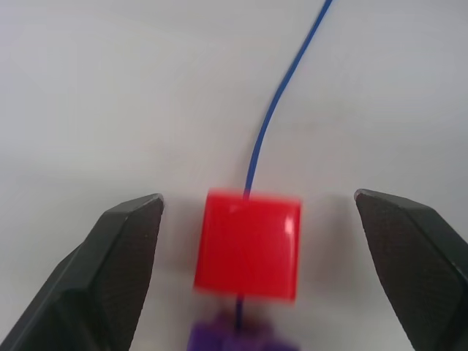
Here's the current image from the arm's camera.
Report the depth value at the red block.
8.5 centimeters.

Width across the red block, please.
3.0 centimeters.

